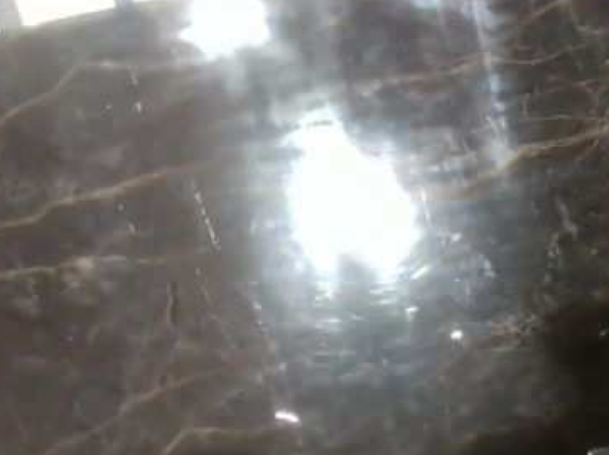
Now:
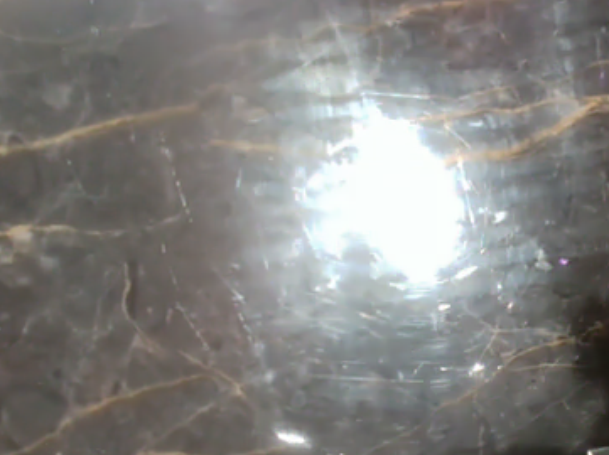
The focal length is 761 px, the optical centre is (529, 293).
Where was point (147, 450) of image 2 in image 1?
[190, 427]
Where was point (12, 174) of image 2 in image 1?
[76, 218]
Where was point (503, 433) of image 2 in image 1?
[464, 403]
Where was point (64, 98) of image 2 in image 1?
[116, 158]
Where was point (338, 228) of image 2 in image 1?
[332, 251]
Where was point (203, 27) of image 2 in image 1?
[222, 102]
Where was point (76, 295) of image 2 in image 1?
[130, 310]
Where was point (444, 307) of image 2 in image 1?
[415, 308]
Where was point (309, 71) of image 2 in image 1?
[305, 132]
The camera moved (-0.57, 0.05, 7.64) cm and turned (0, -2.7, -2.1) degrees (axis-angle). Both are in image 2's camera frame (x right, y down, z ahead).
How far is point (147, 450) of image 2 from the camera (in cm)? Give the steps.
In image 1: (190, 427)
Lens distortion: small
Corrected for the turn = (190, 427) rotated by (0, 2.7, 2.1) degrees = (228, 413)
Parallax in x = 228 - 147 = 81 px
Pixels from centre = 228 - 529 = -301 px
Depth = (focal length · move right - pixels from centre · move ahead) / parallax = (761 · (-0.57) - (-301) · 7.64) / 81 = (-433.77 - (-2299.64)) / 81 = 1865.87 / 81 = 23.0 cm
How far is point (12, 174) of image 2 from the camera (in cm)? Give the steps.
In image 1: (76, 218)
Lens distortion: small
Corrected for the turn = (76, 218) rotated by (0, 2.7, 2.1) degrees = (126, 204)
Parallax in x = 126 - 12 = 114 px
Pixels from centre = 126 - 529 = -403 px
Depth = (focal length · move right - pixels from centre · move ahead) / parallax = (761 · (-0.57) - (-403) · 7.64) / 114 = (-433.77 - (-3078.92)) / 114 = 2645.15 / 114 = 23.2 cm
